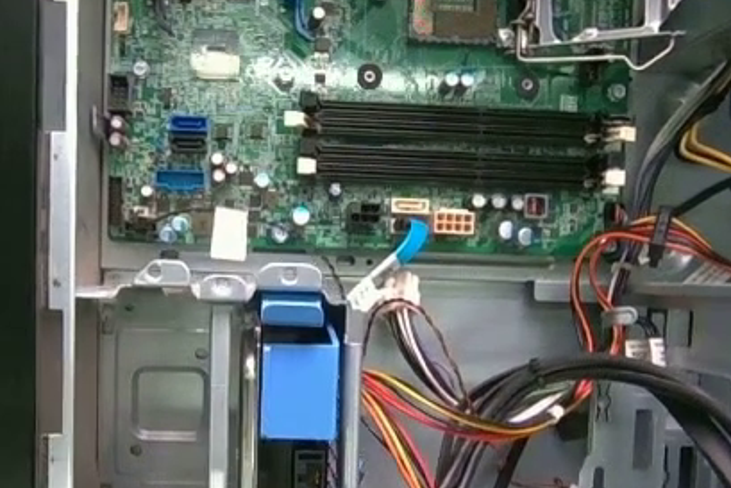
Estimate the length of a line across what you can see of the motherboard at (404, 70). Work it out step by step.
Real span ≈ 24.4 cm
Opposite edges: (109, 70), (628, 70)
Span in the image = 628 - 109 = 519 px
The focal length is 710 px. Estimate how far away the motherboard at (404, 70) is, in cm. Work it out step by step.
Distance from the camera = focal length × real span / span in the image = 710 × 24.4 / 519 = 33.4 cm
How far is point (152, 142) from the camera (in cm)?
32.5
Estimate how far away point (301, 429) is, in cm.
19.5
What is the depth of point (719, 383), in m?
0.266
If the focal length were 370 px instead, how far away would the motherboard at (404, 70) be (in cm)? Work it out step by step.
Distance from the camera = focal length × real span / span in the image = 370 × 24.4 / 519 = 17.4 cm
